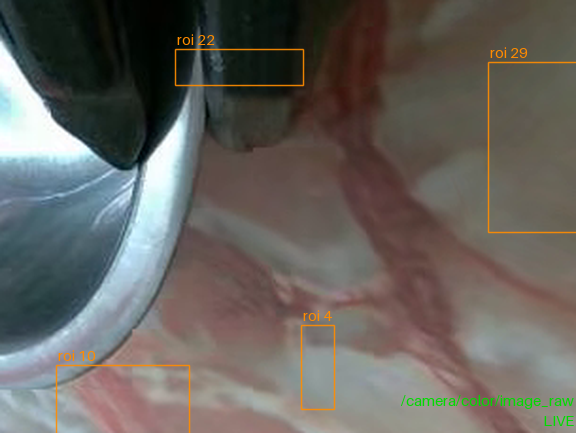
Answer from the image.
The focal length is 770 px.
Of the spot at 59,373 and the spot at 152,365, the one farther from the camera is the spot at 152,365.
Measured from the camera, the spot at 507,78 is 12.4 centimetres away.
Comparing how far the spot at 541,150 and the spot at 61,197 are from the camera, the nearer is the spot at 541,150.
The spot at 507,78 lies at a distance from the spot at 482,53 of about 0.6 centimetres.
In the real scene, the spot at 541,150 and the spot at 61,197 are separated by 10.2 centimetres, point to point.
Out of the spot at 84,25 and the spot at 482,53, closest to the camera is the spot at 84,25.
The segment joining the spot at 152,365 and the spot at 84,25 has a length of 16.8 centimetres.
